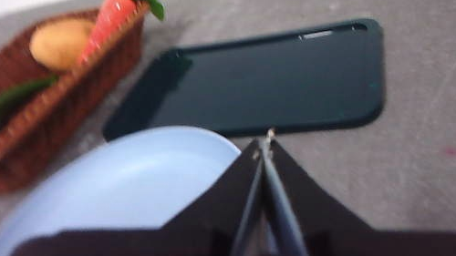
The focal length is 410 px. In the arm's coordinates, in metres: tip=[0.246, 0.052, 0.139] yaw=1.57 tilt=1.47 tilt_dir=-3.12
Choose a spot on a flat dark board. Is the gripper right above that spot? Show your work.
Flat dark board: pixel (275, 80)
Going straight down, the gripper lands: below the image
Offset right in the image ≈ -0.013 m
Offset up in the image ≈ 0.240 m
Image right, in the arm's axes = (cos(yaw), sin(yaw)) = (cos(1.57), sin(1.57)) = (0.001, 1.000)
Image up, in the arm's axes = (-sin(yaw), cos(yaw)) = (-1.000, 0.001)
Move = offset right * image right + offset up * image up = -0.013 * (0.001, 1.000) + 0.240 * (-1.000, 0.001) = (-0.240, -0.013) m
Goal = tip + move = (0.246, 0.052) + (-0.240, -0.013) = (0.006, 0.039) m
Distance to move = sqrt((-0.240)^2 + (-0.013)^2) = 0.240 m
Lined up (within 0.02 m)? 0.240 >= 0.02, so no
